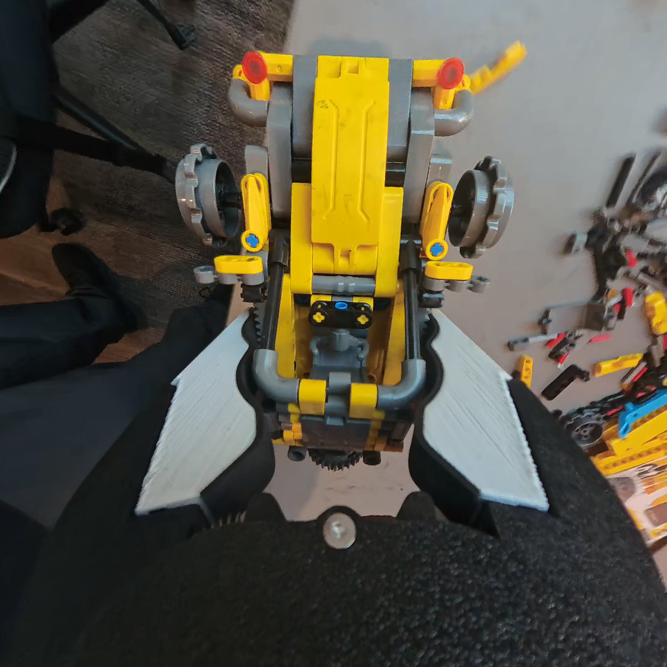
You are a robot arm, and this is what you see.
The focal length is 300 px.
| sensor-to-point at (597, 591) distance | 4.6 centimetres |
| closest to lens, the point at (407, 473) or the point at (196, 18) | the point at (407, 473) |
| line length the point at (196, 18) to the point at (597, 591) | 103.2 centimetres |
| depth to the point at (472, 47) | 17.5 centimetres |
| closest between the point at (22, 440) and the point at (176, 89) | the point at (22, 440) |
| the point at (259, 83) distance to camera | 10.5 centimetres |
| Euclidean distance the point at (22, 440) to the point at (407, 473) | 38.9 centimetres |
